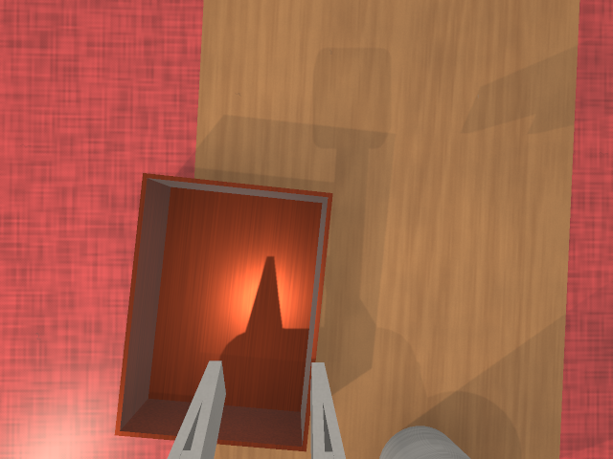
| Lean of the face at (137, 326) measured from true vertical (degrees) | 0 |
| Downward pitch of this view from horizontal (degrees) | 88 |
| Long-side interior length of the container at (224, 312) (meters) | 0.132 |
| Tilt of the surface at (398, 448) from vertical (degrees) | 6 |
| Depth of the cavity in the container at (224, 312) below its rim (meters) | 0.042 |
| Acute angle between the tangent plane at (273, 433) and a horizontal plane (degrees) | 90 |
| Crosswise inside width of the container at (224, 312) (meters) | 0.095 |
